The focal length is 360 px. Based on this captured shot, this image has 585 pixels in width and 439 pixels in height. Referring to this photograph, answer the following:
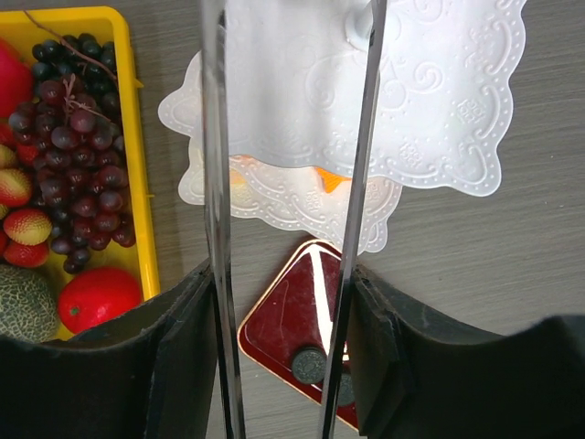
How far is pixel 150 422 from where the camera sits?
2.80 inches

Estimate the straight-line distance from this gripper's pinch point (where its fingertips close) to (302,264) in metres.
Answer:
0.280

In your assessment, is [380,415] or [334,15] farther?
[334,15]

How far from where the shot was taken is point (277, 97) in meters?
0.163

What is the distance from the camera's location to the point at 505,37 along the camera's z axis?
0.161 m

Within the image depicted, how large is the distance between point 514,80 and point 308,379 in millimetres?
442

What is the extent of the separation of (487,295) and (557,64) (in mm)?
298

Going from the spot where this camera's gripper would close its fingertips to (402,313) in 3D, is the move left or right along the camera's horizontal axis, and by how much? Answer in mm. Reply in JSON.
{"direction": "right", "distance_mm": 30}

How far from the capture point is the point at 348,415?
44.5 cm

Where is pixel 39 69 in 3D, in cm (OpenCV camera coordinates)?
(-25.8, -15.5, 36.0)

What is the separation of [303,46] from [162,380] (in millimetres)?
148

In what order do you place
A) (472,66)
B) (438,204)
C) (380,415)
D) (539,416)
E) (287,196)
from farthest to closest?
(438,204)
(287,196)
(472,66)
(380,415)
(539,416)

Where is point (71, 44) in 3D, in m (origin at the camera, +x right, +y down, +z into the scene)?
(-0.223, -0.178, 0.356)

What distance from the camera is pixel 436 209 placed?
44.2 centimetres

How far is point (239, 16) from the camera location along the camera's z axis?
0.528 ft

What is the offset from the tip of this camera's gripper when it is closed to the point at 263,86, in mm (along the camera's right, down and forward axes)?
(-10, -80, 13)

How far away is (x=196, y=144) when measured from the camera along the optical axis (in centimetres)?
39.9

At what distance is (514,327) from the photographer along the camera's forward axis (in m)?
0.460

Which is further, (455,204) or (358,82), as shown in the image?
(455,204)

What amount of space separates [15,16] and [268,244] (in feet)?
1.106

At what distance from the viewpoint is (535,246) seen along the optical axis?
45.3 centimetres

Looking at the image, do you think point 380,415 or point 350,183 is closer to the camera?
point 380,415

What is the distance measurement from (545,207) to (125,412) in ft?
1.718

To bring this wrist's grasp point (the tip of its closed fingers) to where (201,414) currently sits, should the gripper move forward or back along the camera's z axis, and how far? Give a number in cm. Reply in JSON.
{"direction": "back", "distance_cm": 3.9}

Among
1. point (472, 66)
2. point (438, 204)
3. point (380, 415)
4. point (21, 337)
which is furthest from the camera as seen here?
point (438, 204)

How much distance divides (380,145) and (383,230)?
0.873 ft

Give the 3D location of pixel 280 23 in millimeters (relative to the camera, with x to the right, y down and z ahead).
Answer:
(-6, -91, 164)
